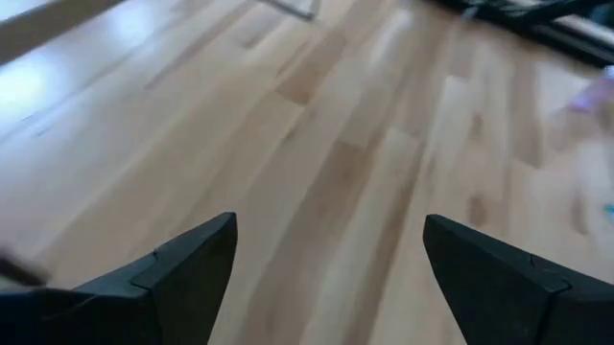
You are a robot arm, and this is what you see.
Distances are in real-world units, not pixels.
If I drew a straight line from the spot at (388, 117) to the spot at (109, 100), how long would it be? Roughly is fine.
28 centimetres

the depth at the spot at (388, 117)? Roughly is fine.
35 centimetres

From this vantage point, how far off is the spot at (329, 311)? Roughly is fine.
22 centimetres

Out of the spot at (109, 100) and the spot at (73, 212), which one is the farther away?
The spot at (109, 100)

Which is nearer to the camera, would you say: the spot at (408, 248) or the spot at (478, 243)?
The spot at (478, 243)

